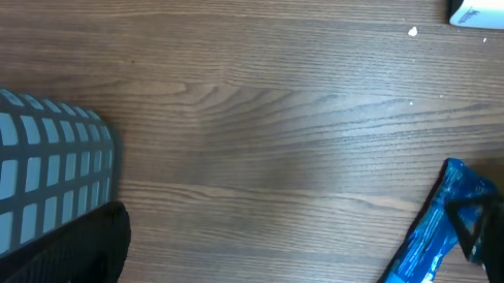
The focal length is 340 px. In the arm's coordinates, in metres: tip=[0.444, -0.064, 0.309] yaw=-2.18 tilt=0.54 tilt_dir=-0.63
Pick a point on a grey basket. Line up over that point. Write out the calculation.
Grey basket: pixel (43, 148)
Where the gripper would land: (296, 154)
Offset right in the picture: about -0.196 m
Offset up in the picture: about 0.012 m
Picture right, in the arm's axes = (cos(yaw), sin(yaw)) = (cos(-2.18), sin(-2.18)) = (-0.572, -0.820)
Picture up, in the arm's axes = (-sin(yaw), cos(yaw)) = (0.820, -0.572)
Move = offset right * picture right + offset up * picture up = -0.196 * (-0.572, -0.820) + 0.012 * (0.820, -0.572) = (0.122, 0.154) m
Target = tip + move = (0.444, -0.064) + (0.122, 0.154) = (0.566, 0.090) m
Distance to move = sqrt(0.122^2 + 0.154^2) = 0.196 m
Already lined up (within 0.02 m)? 0.196 >= 0.02, so no
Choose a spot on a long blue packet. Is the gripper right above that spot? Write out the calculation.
Long blue packet: pixel (431, 240)
Where the gripper would land: (296, 154)
Offset right in the picture: about 0.152 m
Offset up in the picture: about -0.094 m
Picture right, in the arm's axes = (cos(yaw), sin(yaw)) = (cos(-2.18), sin(-2.18)) = (-0.572, -0.820)
Picture up, in the arm's axes = (-sin(yaw), cos(yaw)) = (0.820, -0.572)
Move = offset right * picture right + offset up * picture up = 0.152 * (-0.572, -0.820) + (-0.094) * (0.820, -0.572) = (-0.164, -0.071) m
Target = tip + move = (0.444, -0.064) + (-0.164, -0.071) = (0.280, -0.135) m
Distance to move = sqrt((-0.164)^2 + (-0.071)^2) = 0.179 m
Lined up (within 0.02 m)? 0.179 >= 0.02, so no
